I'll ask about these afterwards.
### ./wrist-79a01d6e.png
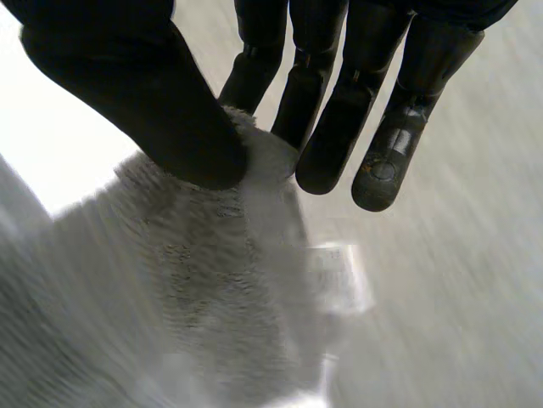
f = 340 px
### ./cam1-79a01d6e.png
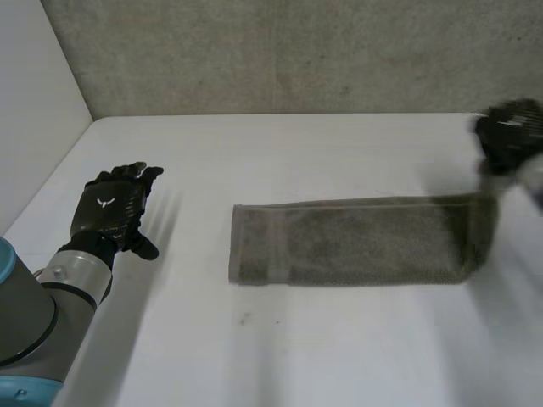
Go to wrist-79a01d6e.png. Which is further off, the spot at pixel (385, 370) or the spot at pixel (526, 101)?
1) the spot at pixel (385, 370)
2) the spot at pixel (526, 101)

1

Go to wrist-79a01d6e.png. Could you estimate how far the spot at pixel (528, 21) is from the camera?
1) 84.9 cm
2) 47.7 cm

2

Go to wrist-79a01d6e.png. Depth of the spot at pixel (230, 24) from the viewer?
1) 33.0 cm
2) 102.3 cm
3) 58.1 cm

3

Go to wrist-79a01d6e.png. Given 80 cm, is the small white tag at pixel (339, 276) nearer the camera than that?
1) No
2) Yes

2

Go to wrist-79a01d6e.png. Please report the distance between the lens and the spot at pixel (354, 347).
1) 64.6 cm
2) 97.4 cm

1

